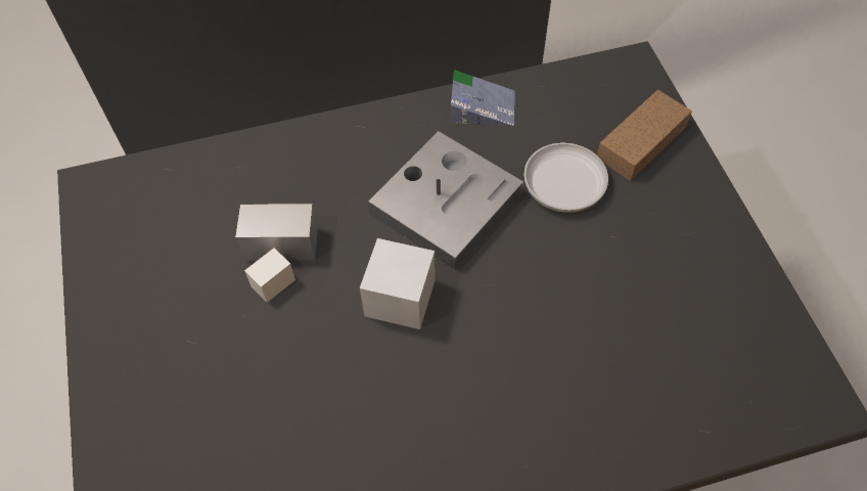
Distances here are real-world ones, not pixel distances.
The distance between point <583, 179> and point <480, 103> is 159 mm.
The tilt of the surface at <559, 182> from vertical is 90°.
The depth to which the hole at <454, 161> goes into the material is 17 mm.
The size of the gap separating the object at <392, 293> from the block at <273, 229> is 74 mm.
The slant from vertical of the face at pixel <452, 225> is 90°.
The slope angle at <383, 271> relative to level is 0°.
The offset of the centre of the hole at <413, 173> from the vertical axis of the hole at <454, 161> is 51 mm.
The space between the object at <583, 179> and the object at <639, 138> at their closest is 8 mm.
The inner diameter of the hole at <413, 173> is 22 mm.
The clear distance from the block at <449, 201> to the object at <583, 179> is 4 mm.
